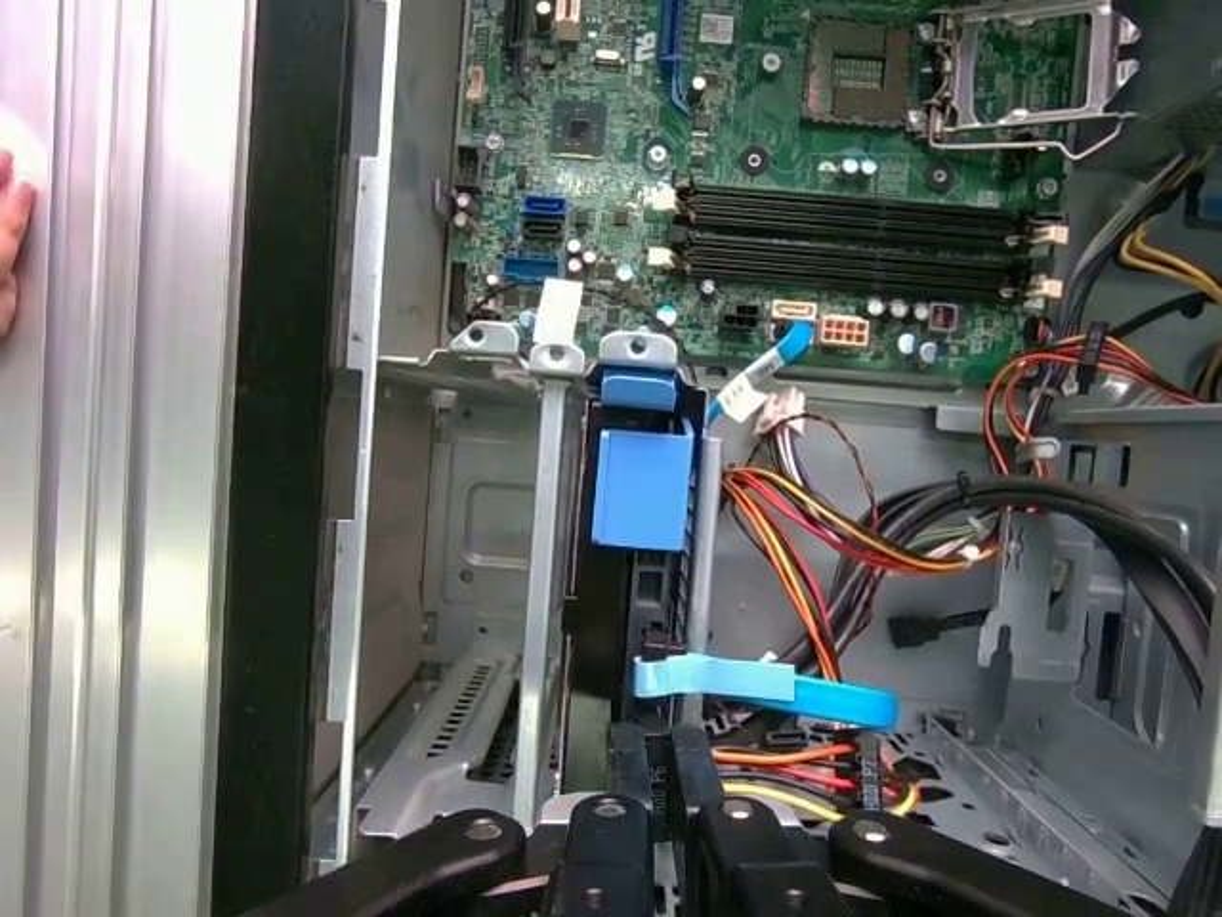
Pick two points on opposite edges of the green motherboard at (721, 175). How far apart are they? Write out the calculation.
True size ≈ 24.2 cm
Endpoints: (457, 157), (1059, 200)
Size in pixels = √((1059 − 457)² + (200 − 157)²) = 604 px
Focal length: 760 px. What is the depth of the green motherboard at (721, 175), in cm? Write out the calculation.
Distance = focal length × true size ÷ size in pixels = 760 × 24.2 ÷ 604 = 30.5 cm
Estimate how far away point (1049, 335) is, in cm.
29.4
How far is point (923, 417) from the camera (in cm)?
31.8
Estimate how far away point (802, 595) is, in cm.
25.8
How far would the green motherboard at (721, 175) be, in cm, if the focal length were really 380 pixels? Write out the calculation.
Distance = focal length × true size ÷ size in pixels = 380 × 24.2 ÷ 604 = 15.2 cm
